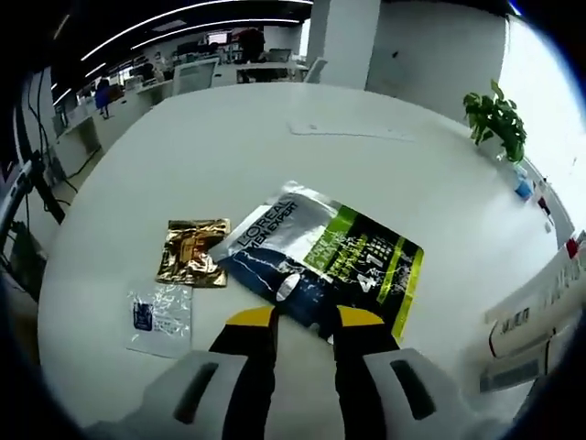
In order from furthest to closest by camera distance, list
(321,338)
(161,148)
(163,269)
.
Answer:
(161,148) > (163,269) > (321,338)

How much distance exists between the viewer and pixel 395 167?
0.859ft

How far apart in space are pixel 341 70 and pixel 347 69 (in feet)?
0.29

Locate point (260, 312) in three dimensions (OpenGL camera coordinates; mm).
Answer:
(-19, -50, -94)

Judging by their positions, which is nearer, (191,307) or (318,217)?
(191,307)

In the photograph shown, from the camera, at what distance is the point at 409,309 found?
123 millimetres

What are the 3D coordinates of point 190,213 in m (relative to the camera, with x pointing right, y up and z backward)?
(-0.107, 0.006, -0.174)

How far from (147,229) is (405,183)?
1.042ft

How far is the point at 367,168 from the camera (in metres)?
0.25

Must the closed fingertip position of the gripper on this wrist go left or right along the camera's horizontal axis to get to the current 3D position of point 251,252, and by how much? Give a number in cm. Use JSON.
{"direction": "left", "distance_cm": 3.3}

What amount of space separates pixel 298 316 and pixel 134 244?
6.72 inches

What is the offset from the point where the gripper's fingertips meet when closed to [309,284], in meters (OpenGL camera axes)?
(0.011, 0.003, -0.009)

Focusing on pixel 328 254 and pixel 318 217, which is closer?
pixel 328 254

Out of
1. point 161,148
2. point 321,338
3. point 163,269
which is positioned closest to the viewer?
point 321,338

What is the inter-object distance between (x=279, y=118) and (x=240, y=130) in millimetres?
91

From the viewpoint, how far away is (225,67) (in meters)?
1.58

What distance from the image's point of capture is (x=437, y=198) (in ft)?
0.73

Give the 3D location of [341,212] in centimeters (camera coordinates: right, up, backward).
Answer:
(4.3, 0.7, -18.3)

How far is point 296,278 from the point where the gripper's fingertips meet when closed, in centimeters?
1.5

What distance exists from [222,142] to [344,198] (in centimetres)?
20.9

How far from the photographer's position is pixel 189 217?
0.557 ft

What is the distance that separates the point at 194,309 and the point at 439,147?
1.908ft

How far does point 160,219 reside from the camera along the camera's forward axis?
0.541ft

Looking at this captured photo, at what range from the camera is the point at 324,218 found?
0.582 ft

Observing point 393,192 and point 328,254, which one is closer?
point 328,254

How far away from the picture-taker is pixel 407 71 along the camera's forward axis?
1.89 meters

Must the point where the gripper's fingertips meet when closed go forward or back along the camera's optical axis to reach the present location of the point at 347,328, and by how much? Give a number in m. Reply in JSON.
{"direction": "back", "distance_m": 0.046}
